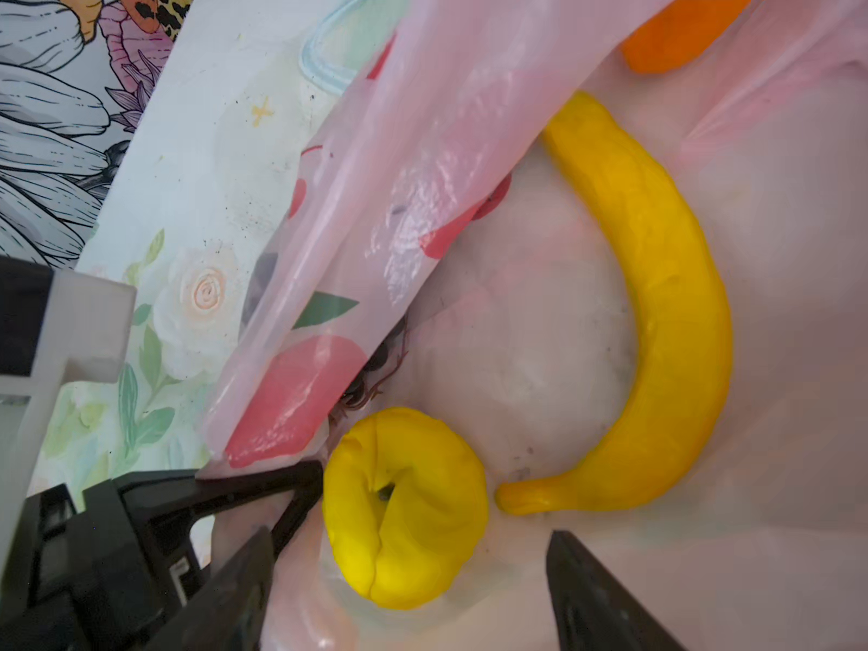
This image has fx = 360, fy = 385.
Q: Sideways direction to move the gripper away from the orange at pixel column 678, row 33?
A: left
Q: Should the orange at pixel column 678, row 33 go down or up in the frame in order to reach the yellow lemon at pixel column 402, row 507?
A: down
Q: Which vertical direction in the frame gets the banana at pixel column 655, row 316 over to the yellow lemon at pixel column 402, row 507?
A: down
Q: For a robot that picked up the banana at pixel column 655, row 316, which way would it carry it to reach the yellow lemon at pixel column 402, row 507, left or right in the frame?
A: left
